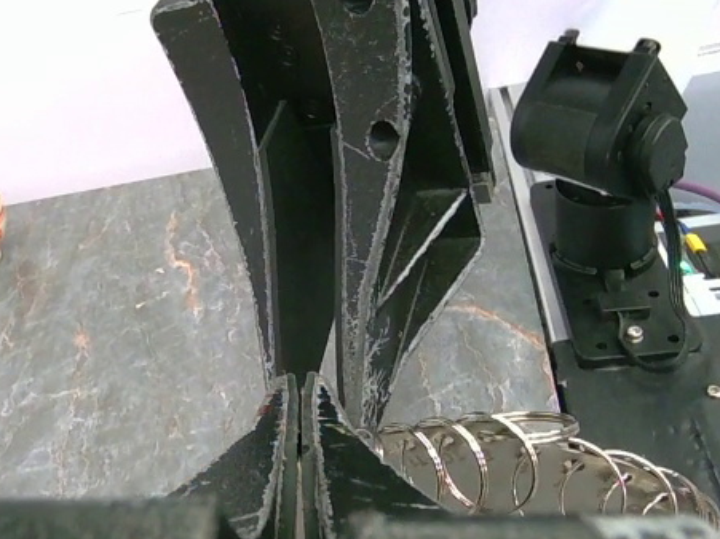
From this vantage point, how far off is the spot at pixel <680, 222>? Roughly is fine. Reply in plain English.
47 cm from the camera.

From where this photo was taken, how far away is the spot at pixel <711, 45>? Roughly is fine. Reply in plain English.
The spot at pixel <711, 45> sits about 67 cm away.

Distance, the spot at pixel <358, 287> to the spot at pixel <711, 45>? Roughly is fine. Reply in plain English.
About 65 cm.

